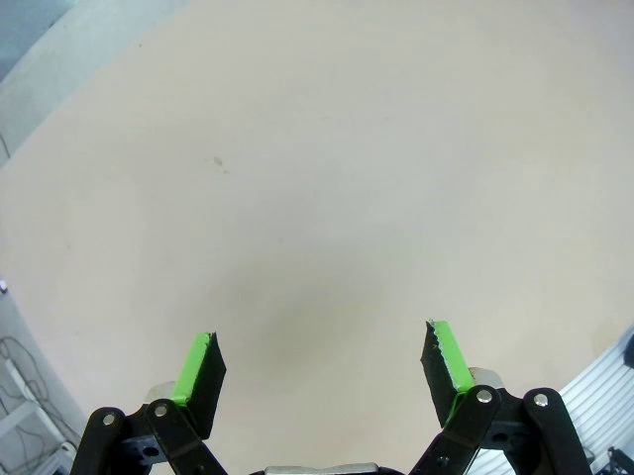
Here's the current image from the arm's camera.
depth of the spot at (274, 24)
Tell me briefly.
It's roughly 315 mm from the lens.
What is the depth value of the spot at (219, 204)? Tell me briefly.
Somewhere near 331 mm.
Would you say the spot at (22, 348) is behind the spot at (483, 27), depth-wise, from the camera's view?
Yes.
Would the spot at (289, 156) be more than 180 mm from the camera in this shot?
Yes.
Range to the spot at (566, 302)? Tell me briefly.
It's roughly 341 mm from the lens.
